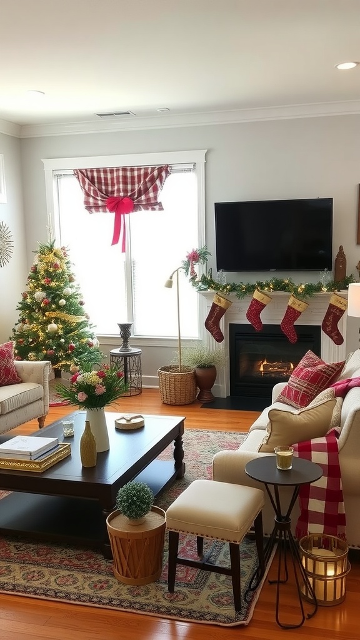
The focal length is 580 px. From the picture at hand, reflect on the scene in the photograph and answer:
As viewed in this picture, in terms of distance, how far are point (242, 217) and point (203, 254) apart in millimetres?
549

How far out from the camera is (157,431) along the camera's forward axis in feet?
12.8

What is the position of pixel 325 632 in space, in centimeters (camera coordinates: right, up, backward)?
(60, -129, -241)

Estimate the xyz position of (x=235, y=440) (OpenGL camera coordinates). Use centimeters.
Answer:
(46, -100, -485)

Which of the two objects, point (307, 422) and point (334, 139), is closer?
point (307, 422)

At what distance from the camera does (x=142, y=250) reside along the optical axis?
260 inches

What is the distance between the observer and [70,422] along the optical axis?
12.5 feet

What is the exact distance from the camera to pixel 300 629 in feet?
7.98

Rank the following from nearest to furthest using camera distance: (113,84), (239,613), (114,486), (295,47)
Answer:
1. (239,613)
2. (114,486)
3. (295,47)
4. (113,84)

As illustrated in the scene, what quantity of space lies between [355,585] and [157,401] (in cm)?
365

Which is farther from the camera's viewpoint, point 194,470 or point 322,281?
point 322,281

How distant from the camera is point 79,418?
422 cm

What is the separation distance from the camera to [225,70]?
456 cm

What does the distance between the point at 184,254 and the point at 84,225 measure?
129cm

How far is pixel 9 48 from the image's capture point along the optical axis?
3.96 meters

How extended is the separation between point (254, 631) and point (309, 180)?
4.46m

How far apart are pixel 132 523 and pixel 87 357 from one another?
360 centimetres

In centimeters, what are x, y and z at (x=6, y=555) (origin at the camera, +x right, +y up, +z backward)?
(-93, -126, -312)

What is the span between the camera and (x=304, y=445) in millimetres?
2799

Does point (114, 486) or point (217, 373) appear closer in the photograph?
point (114, 486)

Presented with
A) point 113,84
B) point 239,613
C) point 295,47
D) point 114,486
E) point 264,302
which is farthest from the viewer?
point 264,302

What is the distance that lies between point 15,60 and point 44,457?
9.37ft

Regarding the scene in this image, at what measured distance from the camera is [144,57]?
13.8 feet
